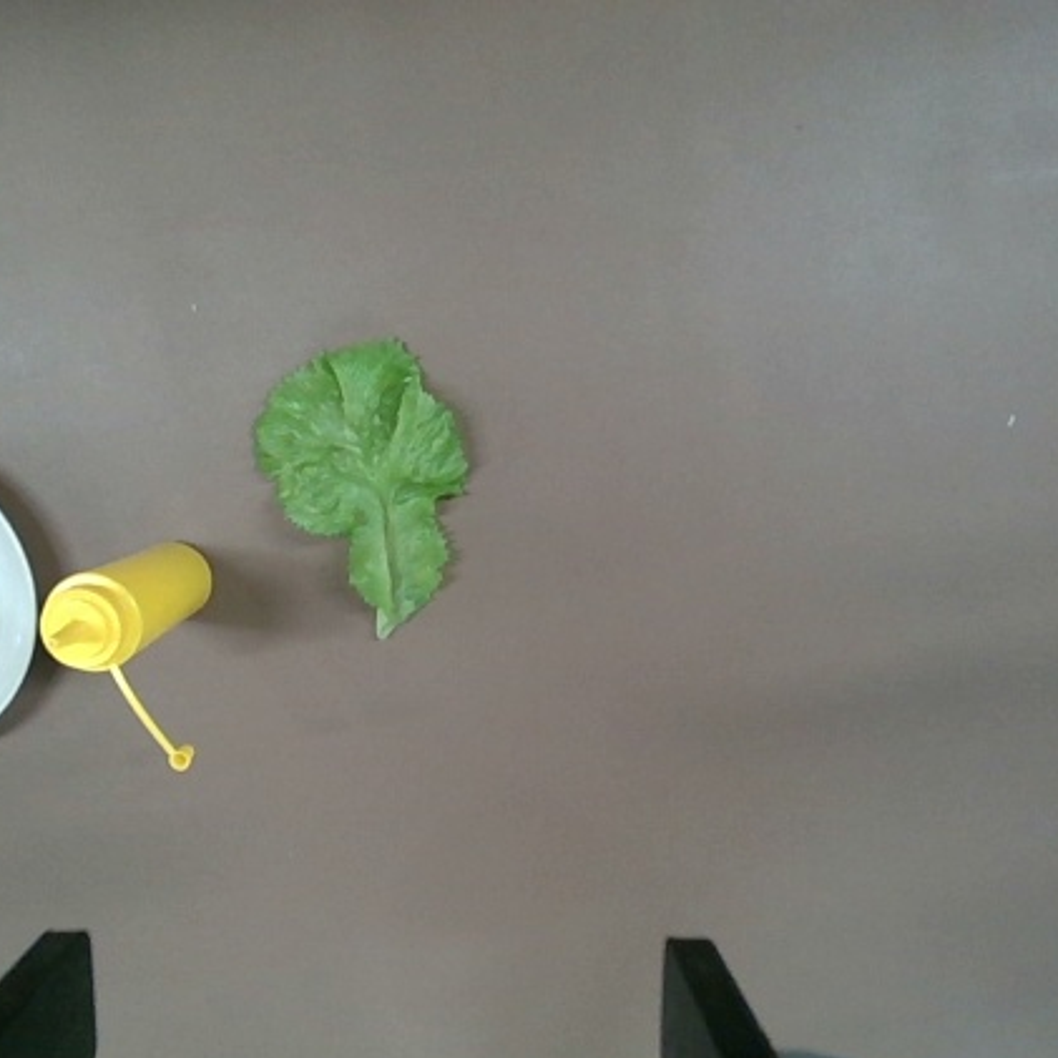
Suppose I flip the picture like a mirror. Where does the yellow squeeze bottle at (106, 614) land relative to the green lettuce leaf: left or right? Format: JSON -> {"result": "right"}
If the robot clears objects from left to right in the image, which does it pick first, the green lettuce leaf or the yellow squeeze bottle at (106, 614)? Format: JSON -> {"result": "the yellow squeeze bottle"}
